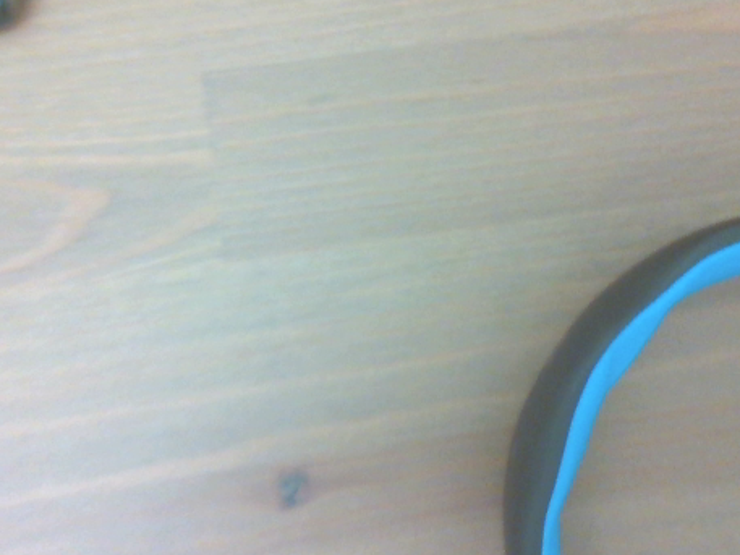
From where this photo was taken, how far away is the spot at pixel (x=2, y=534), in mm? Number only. 235
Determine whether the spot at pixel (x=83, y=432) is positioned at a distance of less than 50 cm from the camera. Yes.
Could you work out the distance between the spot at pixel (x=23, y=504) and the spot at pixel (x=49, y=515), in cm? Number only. 0.7
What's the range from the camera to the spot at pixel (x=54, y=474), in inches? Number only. 9.4
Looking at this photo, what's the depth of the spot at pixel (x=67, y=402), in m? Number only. 0.242
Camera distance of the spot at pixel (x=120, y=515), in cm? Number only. 23.7
